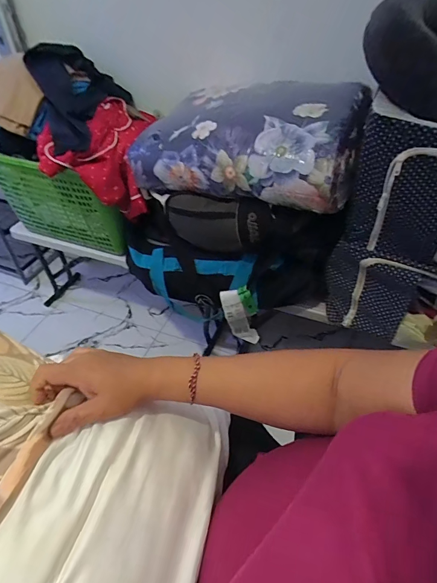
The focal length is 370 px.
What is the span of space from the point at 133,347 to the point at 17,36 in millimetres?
1080

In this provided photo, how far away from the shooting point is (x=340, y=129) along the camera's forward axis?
28.83 inches

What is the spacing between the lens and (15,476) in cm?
31.5

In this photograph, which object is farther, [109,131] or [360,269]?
[109,131]

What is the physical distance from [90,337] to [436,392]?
4.525 ft

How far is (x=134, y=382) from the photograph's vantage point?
0.401 meters

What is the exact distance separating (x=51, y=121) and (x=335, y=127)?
2.257ft

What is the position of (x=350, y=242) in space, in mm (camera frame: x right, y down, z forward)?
(301, -112, 839)

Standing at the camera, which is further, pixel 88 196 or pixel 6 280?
pixel 6 280

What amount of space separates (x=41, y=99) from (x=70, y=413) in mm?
907

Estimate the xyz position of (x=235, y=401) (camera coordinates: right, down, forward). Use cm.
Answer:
(1.8, 12.0, 40.2)

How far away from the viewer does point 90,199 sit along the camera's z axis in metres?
1.043

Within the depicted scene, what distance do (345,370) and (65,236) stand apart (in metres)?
1.095

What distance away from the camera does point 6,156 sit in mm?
1037

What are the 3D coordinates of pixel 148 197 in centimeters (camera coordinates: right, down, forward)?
(-18.6, -25.2, 98.5)

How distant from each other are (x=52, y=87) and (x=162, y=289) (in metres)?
0.603

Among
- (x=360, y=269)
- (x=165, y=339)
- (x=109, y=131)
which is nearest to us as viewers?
(x=360, y=269)

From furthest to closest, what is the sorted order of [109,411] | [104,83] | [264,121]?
[104,83], [264,121], [109,411]

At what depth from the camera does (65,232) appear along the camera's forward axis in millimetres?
1209

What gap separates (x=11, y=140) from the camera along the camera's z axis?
3.297 ft

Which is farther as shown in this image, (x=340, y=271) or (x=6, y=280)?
(x=6, y=280)

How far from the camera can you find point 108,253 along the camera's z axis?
121.2 cm

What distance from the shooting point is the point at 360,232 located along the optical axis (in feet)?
2.625
